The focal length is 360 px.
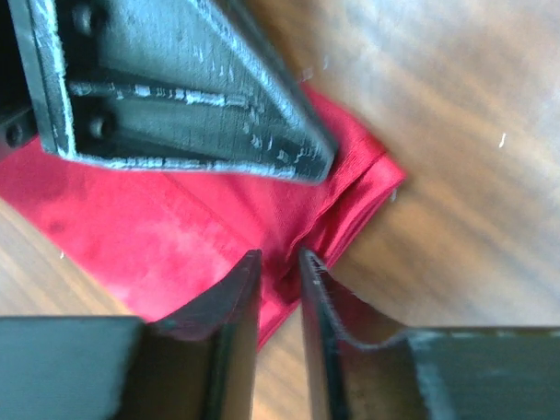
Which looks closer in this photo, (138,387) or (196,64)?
(138,387)

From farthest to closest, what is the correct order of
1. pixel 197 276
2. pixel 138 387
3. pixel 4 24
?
1. pixel 197 276
2. pixel 4 24
3. pixel 138 387

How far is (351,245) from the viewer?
14.3 centimetres

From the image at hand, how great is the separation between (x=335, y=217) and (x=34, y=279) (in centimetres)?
24.8

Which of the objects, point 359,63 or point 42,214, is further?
point 42,214

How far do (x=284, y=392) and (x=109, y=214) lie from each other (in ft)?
0.440

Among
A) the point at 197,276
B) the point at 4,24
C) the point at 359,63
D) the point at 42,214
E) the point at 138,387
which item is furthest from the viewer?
the point at 42,214

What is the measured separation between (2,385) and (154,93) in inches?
3.32

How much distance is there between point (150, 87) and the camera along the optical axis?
9.9cm

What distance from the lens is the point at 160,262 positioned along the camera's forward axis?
192 millimetres

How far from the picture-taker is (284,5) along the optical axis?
0.124 m

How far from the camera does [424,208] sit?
0.413 feet

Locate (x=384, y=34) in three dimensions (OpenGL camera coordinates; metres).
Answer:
(0.033, 0.055, -0.114)

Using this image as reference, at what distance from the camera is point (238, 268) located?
0.121 m

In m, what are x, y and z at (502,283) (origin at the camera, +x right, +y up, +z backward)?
(0.076, -0.025, -0.122)

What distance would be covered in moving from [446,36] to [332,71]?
0.036 m

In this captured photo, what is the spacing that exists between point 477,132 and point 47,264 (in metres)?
0.272

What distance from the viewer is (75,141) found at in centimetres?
10.1

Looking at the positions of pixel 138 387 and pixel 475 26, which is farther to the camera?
pixel 475 26

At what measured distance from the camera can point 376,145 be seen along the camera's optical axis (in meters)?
0.123

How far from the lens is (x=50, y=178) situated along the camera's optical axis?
0.203m

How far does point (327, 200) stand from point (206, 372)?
0.090 metres

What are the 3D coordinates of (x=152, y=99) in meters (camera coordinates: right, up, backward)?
(-0.037, 0.032, -0.107)
